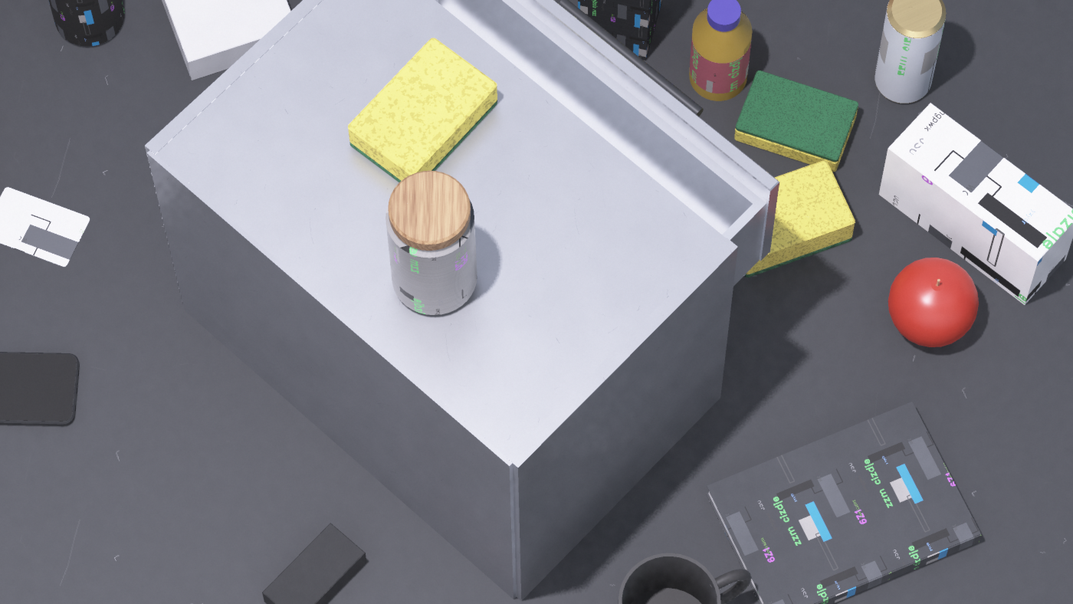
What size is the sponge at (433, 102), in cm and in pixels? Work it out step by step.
Real size ≈ 11.4 cm
Endpoints: (376, 164), (470, 64)
Apparent size = sqrt((470 - 376)^2 + (164 - 64)^2) = 137 px
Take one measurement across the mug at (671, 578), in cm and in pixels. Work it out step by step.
Real size ≈ 10.7 cm
Endpoints: (625, 578), (750, 578)
Apparent size = 750 - 625 = 125 px
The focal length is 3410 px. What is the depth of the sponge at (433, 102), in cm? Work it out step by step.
Distance from the camera = focal length * real size / apparent size = 3410 * 11.4 / 137 = 283.8 cm
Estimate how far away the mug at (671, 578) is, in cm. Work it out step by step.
Distance from the camera = focal length * real size / apparent size = 3410 * 10.7 / 125 = 291.9 cm
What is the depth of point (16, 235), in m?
3.109
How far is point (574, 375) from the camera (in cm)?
270.8
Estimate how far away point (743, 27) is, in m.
3.083
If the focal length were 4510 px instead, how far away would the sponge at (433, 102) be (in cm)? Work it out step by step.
Distance from the camera = focal length * real size / apparent size = 4510 * 11.4 / 137 = 375.3 cm
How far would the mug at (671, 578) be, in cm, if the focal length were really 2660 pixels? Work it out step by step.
Distance from the camera = focal length * real size / apparent size = 2660 * 10.7 / 125 = 227.7 cm
